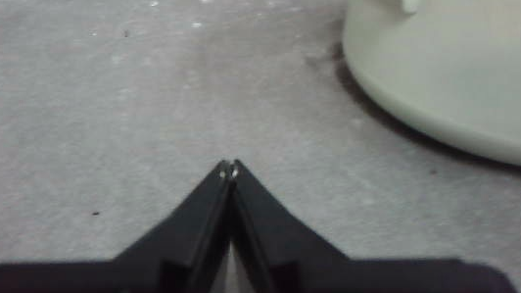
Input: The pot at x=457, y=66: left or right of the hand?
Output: right
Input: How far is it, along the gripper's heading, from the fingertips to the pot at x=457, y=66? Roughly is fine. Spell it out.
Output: fourteen centimetres
